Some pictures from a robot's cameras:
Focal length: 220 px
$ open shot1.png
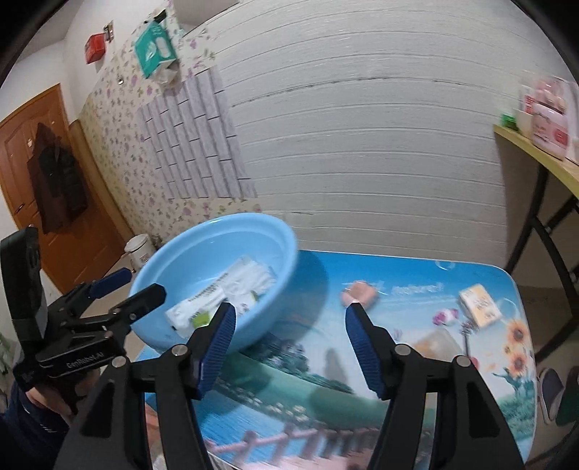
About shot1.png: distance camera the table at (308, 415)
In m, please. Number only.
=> 0.186
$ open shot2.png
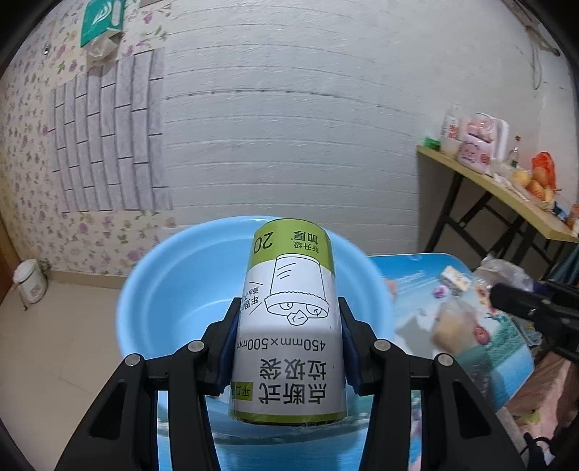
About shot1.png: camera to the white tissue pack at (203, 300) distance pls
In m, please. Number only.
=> 0.326
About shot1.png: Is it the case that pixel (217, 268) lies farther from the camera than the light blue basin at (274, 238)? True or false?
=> true
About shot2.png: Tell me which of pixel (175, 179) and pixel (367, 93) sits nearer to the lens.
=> pixel (367, 93)
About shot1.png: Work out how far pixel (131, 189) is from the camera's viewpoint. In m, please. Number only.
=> 1.330
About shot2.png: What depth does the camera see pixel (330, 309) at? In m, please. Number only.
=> 0.086
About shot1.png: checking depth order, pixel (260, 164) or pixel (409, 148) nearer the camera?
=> pixel (409, 148)
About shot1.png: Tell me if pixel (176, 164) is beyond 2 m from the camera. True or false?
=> false
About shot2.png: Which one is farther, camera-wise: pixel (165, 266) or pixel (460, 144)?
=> pixel (460, 144)
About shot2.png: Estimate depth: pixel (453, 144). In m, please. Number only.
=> 0.521
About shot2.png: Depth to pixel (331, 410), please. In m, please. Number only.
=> 0.060
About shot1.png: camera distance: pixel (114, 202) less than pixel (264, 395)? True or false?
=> false
